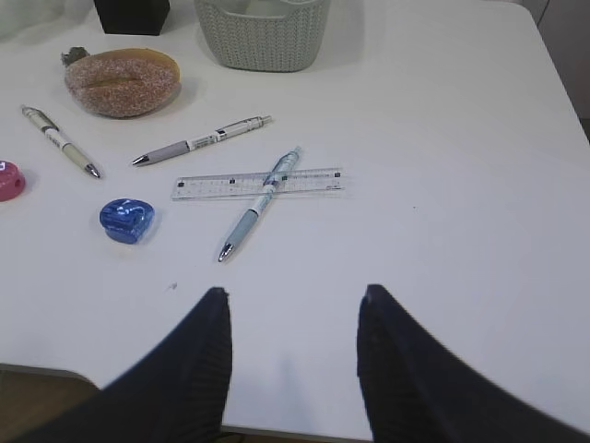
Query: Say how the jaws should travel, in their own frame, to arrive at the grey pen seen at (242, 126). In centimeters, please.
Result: 4.5 cm to the left, 4.9 cm down, 36.5 cm forward
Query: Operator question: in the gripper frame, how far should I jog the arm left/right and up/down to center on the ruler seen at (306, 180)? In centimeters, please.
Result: 1.9 cm to the right, 8.3 cm down
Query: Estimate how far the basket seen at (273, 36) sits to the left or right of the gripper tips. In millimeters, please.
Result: 13 mm to the left
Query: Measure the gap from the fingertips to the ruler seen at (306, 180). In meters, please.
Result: approx. 0.311 m
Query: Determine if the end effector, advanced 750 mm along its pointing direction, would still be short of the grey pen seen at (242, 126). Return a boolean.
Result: false
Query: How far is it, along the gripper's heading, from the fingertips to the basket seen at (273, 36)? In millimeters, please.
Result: approx. 428 mm
